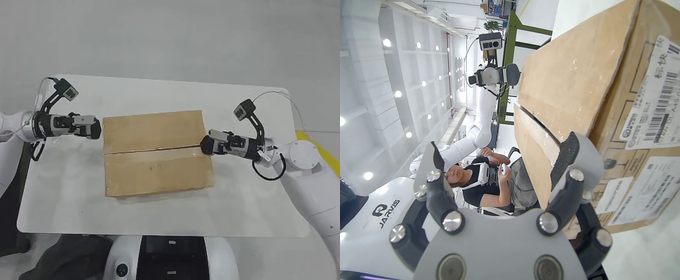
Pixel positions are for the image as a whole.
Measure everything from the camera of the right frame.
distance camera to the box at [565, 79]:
12.7 centimeters.
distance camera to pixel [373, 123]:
376.6 centimeters.
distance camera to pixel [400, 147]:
443.7 centimeters.
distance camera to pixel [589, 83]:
9.3 centimeters.
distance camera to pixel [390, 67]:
404.0 centimeters.
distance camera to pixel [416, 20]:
453.6 centimeters.
